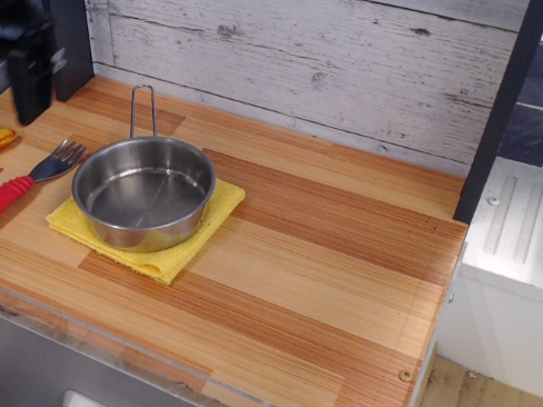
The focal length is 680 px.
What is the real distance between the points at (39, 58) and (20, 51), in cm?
1.1
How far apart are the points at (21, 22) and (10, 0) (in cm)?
3.0
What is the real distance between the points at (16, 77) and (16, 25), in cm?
2.9
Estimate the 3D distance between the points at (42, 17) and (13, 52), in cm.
2.5
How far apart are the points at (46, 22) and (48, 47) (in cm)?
1.4
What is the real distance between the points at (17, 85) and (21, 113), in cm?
2.0
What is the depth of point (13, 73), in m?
0.377
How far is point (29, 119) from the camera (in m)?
0.397
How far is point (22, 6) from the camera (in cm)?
37.8
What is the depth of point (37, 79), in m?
0.381
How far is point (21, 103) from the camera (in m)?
0.391
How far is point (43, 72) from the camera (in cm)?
38.5
